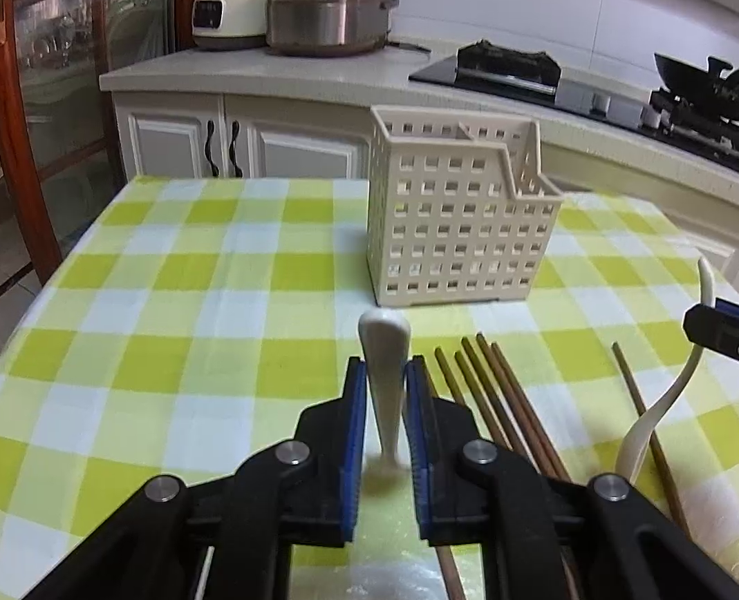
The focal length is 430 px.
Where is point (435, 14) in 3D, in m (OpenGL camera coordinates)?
(0.178, 0.795, -0.992)

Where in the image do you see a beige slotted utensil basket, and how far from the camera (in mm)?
(458,213), 299 mm

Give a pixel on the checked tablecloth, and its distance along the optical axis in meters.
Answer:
(168, 296), 0.347 meters

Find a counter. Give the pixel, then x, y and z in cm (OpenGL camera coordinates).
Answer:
(251,72), at (-23.0, 42.8, -70.6)

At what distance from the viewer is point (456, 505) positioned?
6.9cm

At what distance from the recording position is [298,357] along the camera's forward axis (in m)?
0.308

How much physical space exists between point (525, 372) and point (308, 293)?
19.0cm

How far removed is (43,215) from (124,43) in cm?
57.5

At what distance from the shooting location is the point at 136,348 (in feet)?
0.982

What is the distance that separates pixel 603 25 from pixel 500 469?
1.234 m

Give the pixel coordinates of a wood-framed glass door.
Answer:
[2, 20]

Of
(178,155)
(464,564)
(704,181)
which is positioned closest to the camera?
(464,564)

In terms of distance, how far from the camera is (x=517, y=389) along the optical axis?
0.291 m

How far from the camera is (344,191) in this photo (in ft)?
1.682

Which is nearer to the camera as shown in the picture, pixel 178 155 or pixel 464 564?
pixel 464 564

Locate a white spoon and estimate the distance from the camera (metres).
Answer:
[386,365], 0.131 metres

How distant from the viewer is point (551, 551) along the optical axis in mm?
51

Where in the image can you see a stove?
(527, 75)

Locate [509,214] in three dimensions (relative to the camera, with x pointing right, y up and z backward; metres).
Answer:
(0.106, 0.064, -0.306)

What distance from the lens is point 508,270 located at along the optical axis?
344 mm

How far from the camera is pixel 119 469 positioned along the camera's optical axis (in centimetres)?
22.1

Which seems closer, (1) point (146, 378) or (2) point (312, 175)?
(1) point (146, 378)

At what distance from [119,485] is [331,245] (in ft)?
0.964
